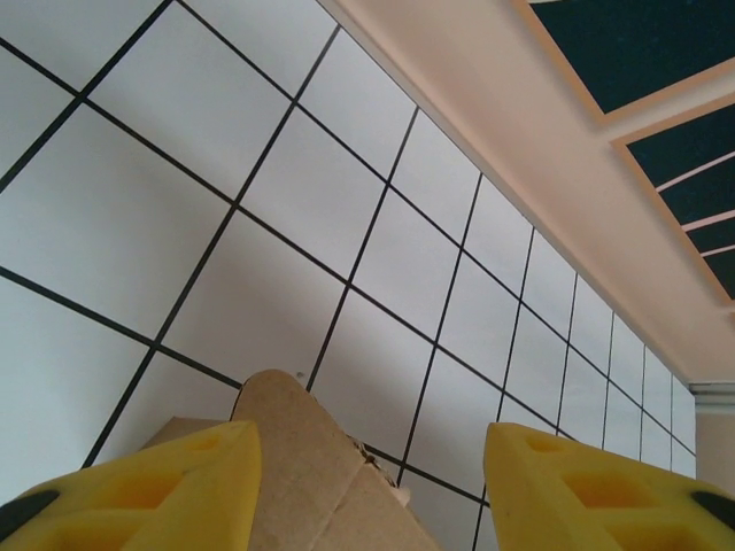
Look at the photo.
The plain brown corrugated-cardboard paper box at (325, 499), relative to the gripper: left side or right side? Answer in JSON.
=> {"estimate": "left"}
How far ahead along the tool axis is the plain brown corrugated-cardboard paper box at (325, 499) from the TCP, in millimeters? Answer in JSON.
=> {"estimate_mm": 6}
